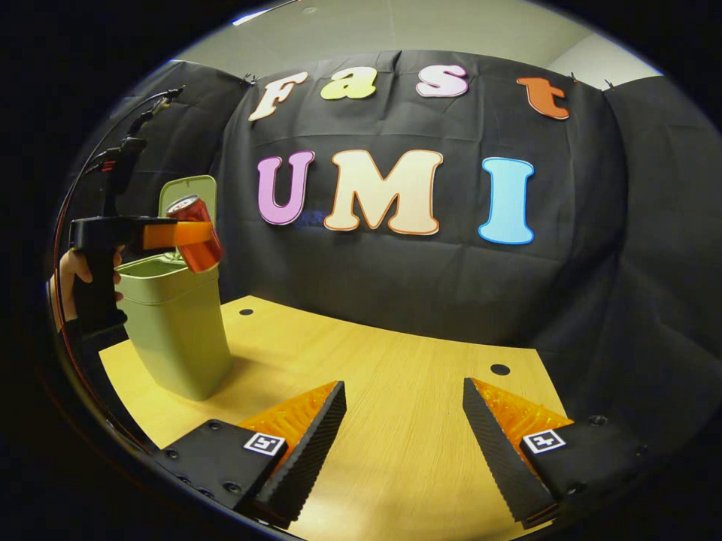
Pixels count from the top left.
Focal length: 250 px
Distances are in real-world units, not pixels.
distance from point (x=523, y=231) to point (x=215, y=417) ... 0.898 meters.
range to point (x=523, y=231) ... 0.585 meters.
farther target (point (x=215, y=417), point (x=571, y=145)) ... Point (x=571, y=145).
